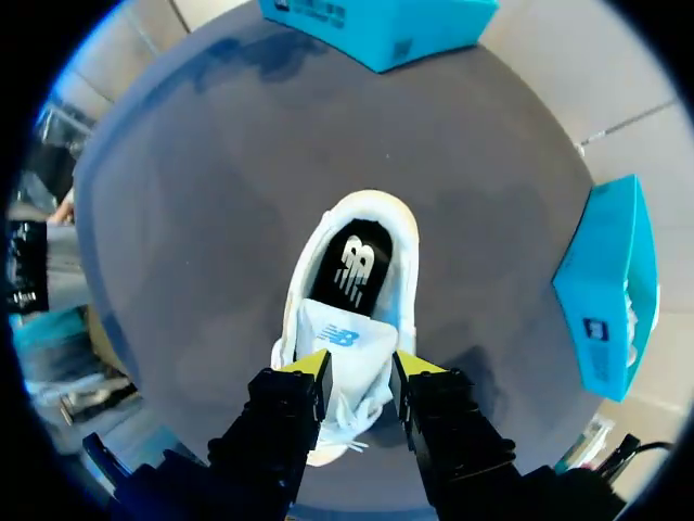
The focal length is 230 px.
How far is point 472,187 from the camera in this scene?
0.836 feet

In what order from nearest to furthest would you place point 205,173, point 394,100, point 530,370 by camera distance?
point 205,173
point 394,100
point 530,370

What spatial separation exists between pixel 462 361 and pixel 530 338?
0.423 ft

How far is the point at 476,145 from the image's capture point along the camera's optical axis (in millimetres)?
257

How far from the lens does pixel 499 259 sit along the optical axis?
258mm

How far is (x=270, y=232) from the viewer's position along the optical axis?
9.14 inches

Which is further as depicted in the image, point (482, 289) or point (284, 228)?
point (482, 289)

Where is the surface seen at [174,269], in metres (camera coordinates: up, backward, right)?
(-0.004, -0.219, -0.241)

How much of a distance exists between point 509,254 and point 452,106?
0.226 metres

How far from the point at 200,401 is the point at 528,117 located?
0.713 meters

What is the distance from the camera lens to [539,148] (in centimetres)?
27.2

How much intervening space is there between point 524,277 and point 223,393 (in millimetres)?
435

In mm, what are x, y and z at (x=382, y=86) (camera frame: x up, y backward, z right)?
(252, -245, 27)

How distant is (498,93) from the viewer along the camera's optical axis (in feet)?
0.871

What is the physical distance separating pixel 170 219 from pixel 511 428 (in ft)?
2.058

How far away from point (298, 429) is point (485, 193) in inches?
12.06

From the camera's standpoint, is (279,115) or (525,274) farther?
(525,274)

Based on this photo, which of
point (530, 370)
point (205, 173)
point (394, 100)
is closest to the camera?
point (205, 173)

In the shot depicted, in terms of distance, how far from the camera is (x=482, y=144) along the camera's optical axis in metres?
0.258

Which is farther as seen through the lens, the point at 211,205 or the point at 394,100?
the point at 394,100

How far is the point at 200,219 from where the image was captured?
0.223 metres

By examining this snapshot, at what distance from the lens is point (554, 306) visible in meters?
0.271

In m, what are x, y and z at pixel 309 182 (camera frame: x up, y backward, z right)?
(0.093, -0.236, -0.059)
